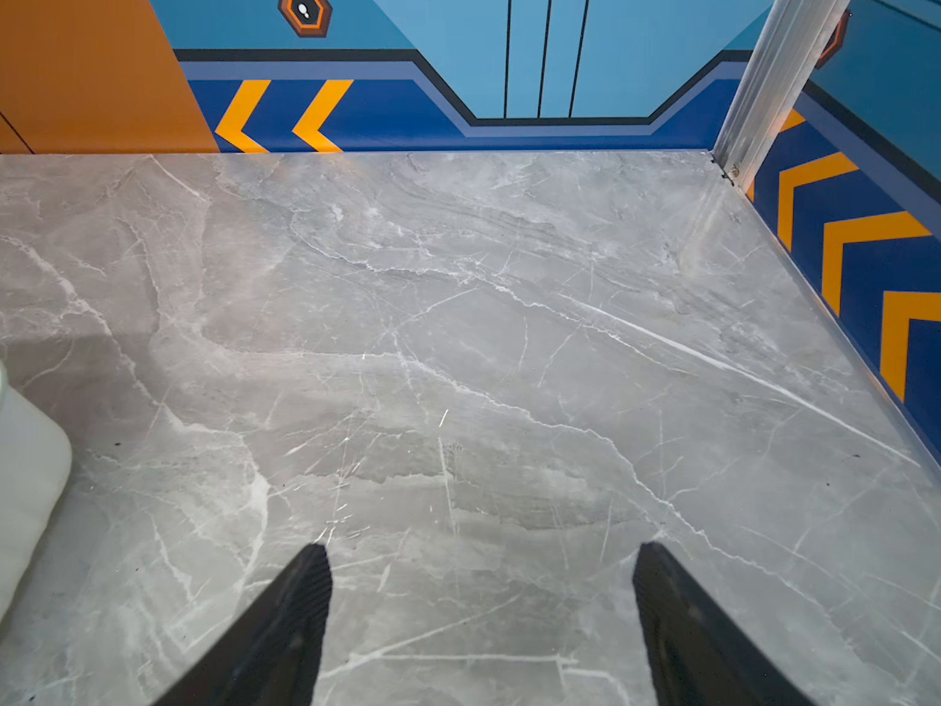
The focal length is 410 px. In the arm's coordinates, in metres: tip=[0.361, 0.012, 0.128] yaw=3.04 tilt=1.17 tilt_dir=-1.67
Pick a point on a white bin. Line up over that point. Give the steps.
White bin: at (8, 482)
Spot straight below the gripper: (486, 630)
Gap right in the picture ≈ -0.211 m
Gap up in the picture ≈ 0.047 m
Picture right, in the arm's axes = (cos(yaw), sin(yaw)) = (cos(3.04), sin(3.04)) = (-0.995, 0.101)
Picture up, in the arm's axes = (-sin(yaw), cos(yaw)) = (-0.101, -0.995)
Move = gap right × picture right + gap up × picture up = -0.211 × (-0.995, 0.101) + 0.047 × (-0.101, -0.995) = (0.205, -0.068) m
Target = tip + move = (0.361, 0.012) + (0.205, -0.068) = (0.566, -0.056) m
Length of the move = √(0.205² + (-0.068)²) = 0.216 m
Lined up before moving (within 0.02 m)? 0.216 ≥ 0.02, so no
